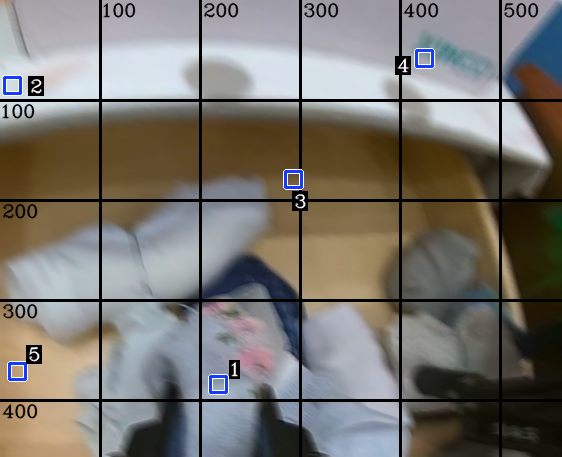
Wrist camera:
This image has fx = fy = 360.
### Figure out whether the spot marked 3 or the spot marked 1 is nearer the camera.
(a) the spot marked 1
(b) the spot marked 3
a

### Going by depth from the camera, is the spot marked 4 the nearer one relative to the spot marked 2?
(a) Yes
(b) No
b

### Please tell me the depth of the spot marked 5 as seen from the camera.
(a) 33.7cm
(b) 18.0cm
b

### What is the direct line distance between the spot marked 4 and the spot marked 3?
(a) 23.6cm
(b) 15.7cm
b

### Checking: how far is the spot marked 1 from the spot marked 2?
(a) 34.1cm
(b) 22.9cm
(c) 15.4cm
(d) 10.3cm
c

